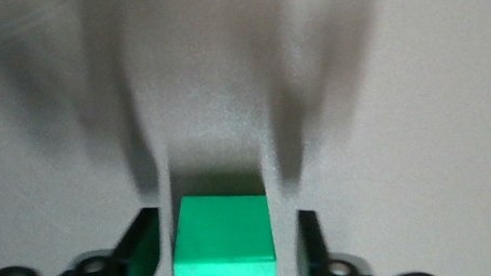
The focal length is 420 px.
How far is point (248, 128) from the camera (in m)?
0.15
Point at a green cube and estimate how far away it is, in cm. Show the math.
Pixel: (225, 261)
Opposite edges: (174, 264), (275, 264)
Size in the image = 275 − 174 = 101 px
True size ≈ 3.1 cm
Depth = focal length × true size ÷ size in the image = 420 × 3.1 ÷ 101 = 12.9 cm
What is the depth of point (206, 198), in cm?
16.1
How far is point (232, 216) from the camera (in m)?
0.15
